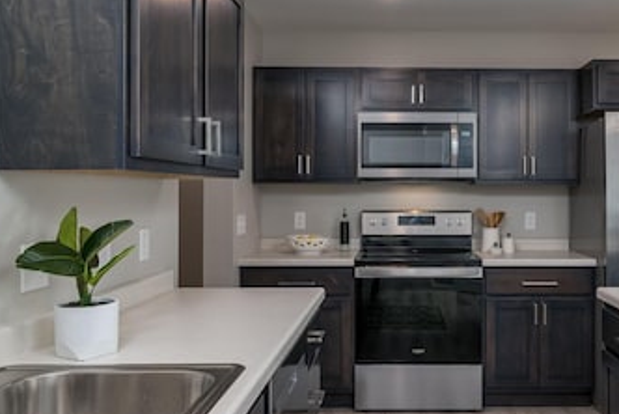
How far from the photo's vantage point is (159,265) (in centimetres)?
254

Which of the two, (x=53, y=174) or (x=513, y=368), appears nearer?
(x=53, y=174)

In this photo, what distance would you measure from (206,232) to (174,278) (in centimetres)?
94

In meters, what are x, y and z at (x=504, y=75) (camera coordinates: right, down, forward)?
(1.29, -0.87, 3.72)

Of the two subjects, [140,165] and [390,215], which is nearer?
[140,165]

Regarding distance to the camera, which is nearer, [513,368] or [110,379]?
[110,379]

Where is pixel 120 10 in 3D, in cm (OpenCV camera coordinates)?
(-43, -46, 144)

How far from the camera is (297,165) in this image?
3.94 meters

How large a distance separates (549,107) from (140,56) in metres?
2.97

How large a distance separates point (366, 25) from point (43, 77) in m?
2.84

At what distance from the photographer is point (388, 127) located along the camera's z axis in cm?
379

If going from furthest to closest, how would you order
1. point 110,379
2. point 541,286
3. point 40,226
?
point 541,286 > point 40,226 > point 110,379

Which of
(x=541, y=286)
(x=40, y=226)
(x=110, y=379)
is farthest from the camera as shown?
(x=541, y=286)

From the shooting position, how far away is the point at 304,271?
3.62 metres

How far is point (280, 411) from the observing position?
1627mm

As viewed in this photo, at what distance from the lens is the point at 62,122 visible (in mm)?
1482

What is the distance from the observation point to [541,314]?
3448 mm

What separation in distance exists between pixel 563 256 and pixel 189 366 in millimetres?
2907

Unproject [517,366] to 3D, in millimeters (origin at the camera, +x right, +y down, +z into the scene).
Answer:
(1271, 974, 3478)

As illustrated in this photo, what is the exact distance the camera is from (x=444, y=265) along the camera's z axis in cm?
347

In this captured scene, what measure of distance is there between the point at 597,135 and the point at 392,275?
1.52 m

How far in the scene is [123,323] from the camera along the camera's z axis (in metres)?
1.96

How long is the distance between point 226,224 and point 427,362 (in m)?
1.44
